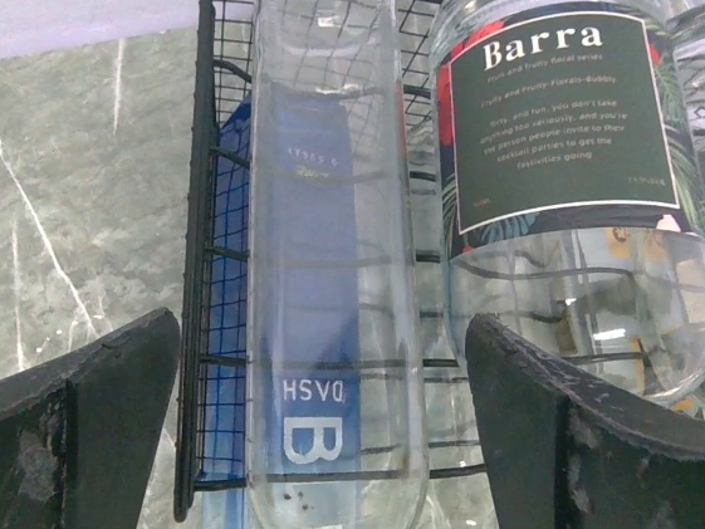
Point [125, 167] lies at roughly 321 millimeters from the camera.
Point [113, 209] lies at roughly 313 millimeters from the camera.
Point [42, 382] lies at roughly 92 millimeters from the camera.
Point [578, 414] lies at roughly 82 millimeters from the camera.
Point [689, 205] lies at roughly 157 millimeters from the camera.
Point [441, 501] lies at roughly 314 millimeters from the camera.
